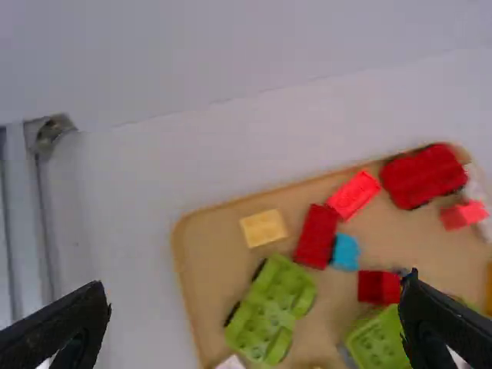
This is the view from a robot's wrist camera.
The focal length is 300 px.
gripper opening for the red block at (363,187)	3 centimetres
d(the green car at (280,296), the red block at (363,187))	15 centimetres
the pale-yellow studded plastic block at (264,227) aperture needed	4 centimetres
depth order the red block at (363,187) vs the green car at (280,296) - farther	The red block
